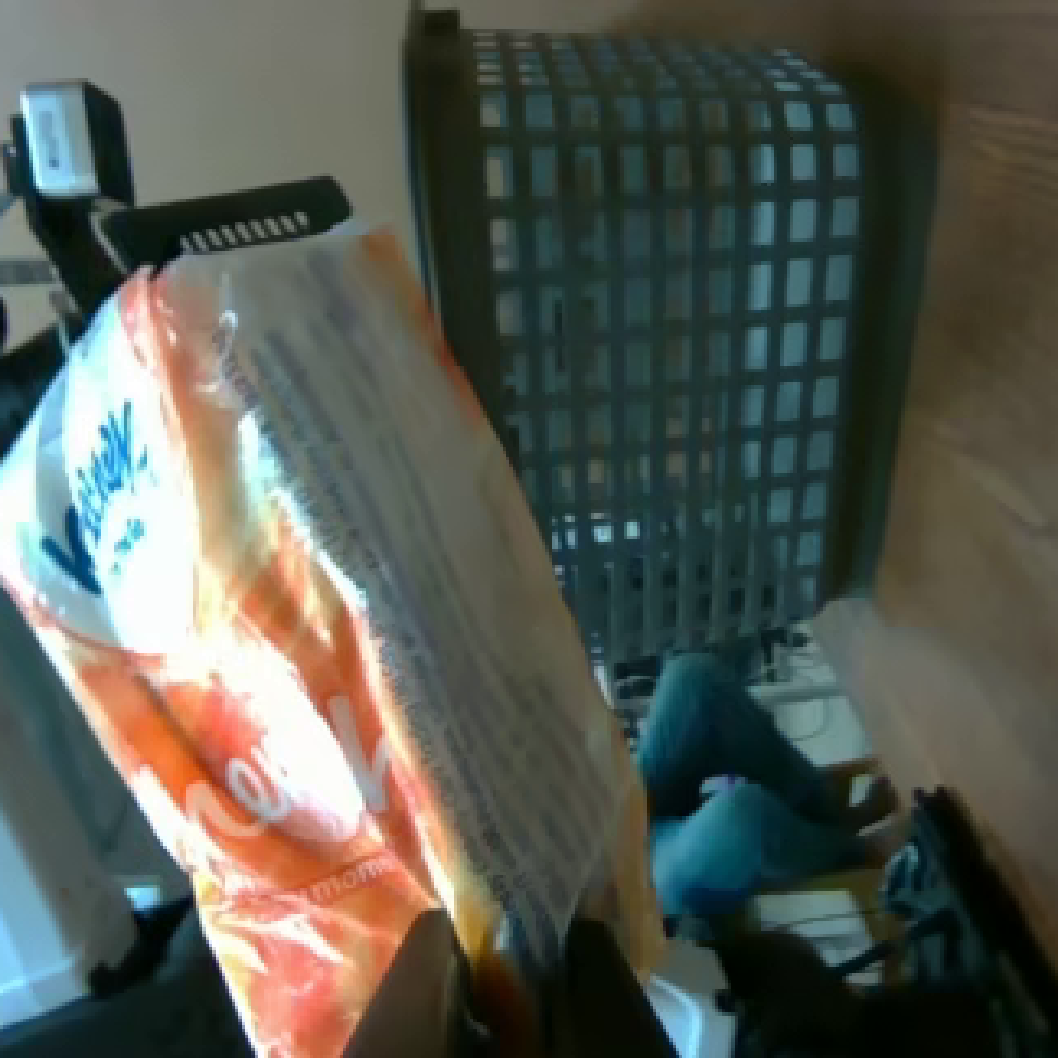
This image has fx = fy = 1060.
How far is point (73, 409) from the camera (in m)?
0.10
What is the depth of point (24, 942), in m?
0.45
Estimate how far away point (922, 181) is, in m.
0.57
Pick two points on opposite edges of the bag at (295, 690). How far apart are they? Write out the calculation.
True size: about 5.1 cm
Opposite edges: (124, 780), (547, 560)
Size in pixels = sqrt((547 - 124)^2 + (780 - 560)^2) = 477 px
